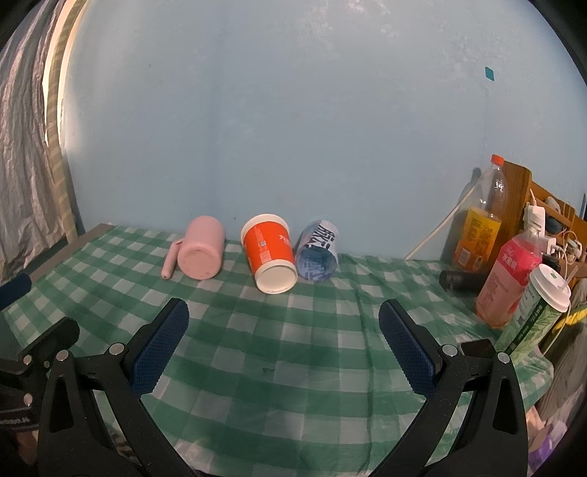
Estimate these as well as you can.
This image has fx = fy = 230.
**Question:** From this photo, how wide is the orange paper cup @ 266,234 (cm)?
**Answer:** Close to 6.7cm.

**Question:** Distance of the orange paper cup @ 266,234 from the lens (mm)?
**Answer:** Looks like 344mm.

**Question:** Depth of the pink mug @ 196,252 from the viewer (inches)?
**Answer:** Around 12.5in.

